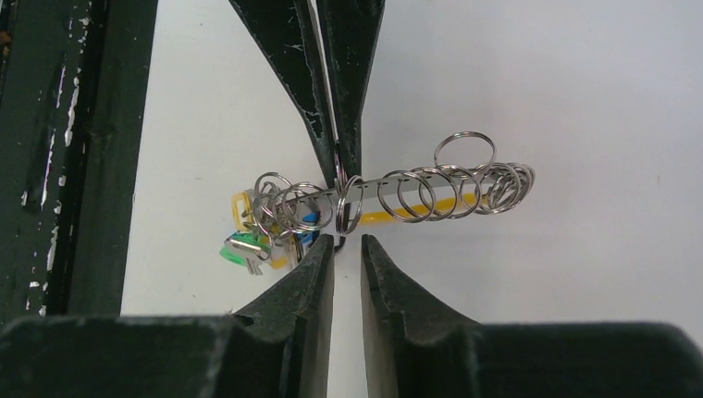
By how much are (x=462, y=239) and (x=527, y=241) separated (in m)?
0.072

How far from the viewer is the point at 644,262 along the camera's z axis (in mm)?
415

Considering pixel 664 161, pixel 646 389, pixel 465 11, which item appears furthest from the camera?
pixel 664 161

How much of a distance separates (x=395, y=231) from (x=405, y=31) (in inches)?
7.19

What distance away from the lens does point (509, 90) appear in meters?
0.391

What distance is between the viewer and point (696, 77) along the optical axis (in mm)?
492

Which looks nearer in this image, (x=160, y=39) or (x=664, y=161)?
(x=160, y=39)

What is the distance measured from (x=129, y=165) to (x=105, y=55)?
0.082 meters

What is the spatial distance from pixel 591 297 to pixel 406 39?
0.995 ft

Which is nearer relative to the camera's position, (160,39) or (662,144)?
(160,39)

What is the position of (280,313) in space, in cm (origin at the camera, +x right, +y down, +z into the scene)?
(-1.4, 2.2, 7.8)

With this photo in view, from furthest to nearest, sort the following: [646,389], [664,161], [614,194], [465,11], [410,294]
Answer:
[664,161], [614,194], [465,11], [410,294], [646,389]

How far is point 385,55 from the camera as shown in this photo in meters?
0.349

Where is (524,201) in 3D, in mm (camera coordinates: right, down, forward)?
(164, 2, 376)

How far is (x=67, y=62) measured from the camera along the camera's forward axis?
26.3 cm

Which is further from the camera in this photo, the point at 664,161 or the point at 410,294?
the point at 664,161

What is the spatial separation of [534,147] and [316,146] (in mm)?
315

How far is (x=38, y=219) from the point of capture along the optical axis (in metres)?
0.245

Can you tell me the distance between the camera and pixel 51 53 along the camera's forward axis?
0.260 meters

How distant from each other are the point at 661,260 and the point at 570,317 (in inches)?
5.72

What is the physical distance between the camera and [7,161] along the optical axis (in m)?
0.244

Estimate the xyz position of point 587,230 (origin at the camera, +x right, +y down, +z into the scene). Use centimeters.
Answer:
(23.7, 3.2, 39.6)

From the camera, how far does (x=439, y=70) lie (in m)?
0.366
